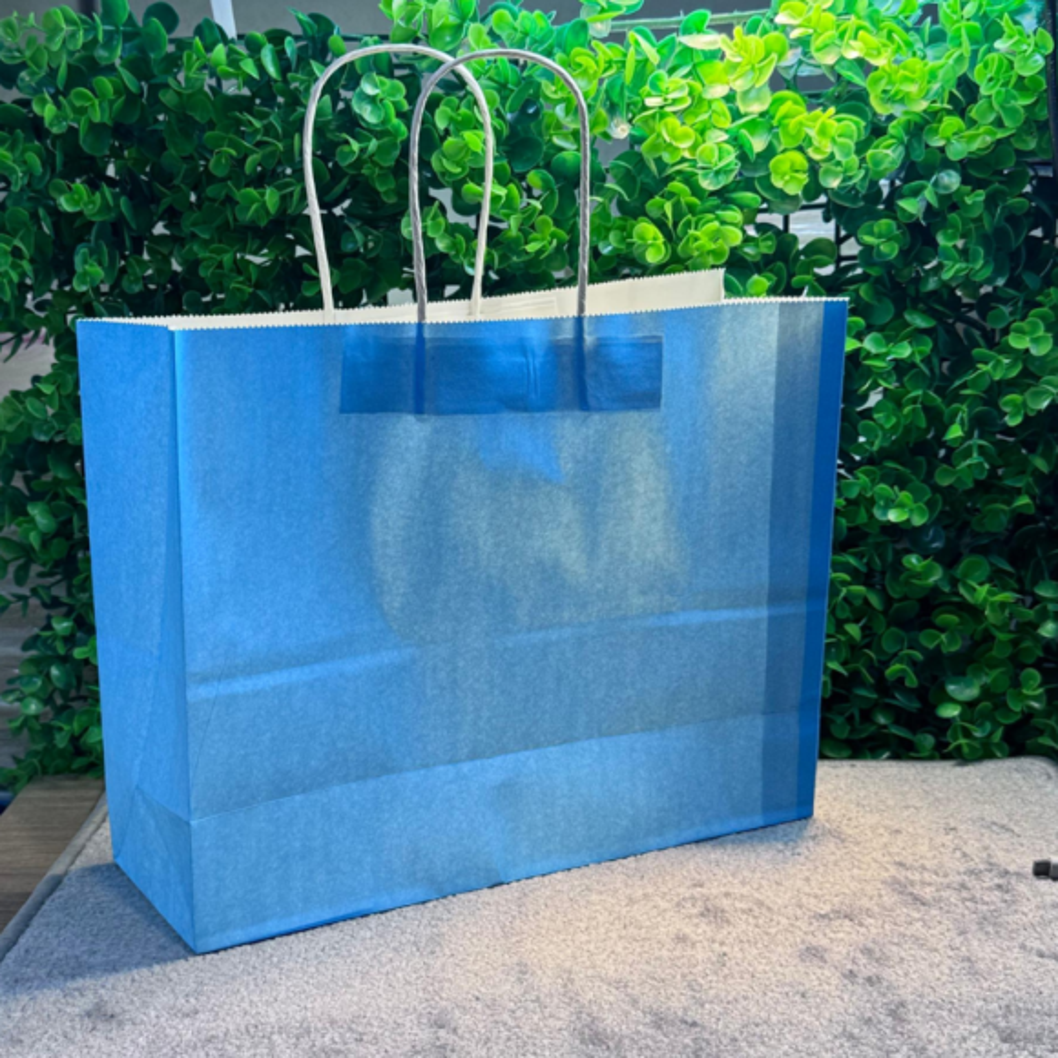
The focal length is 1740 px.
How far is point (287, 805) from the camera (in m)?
0.77
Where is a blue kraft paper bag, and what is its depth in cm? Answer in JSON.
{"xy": [451, 595], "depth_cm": 78.5}
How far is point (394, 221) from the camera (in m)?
0.92
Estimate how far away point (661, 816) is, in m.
0.86
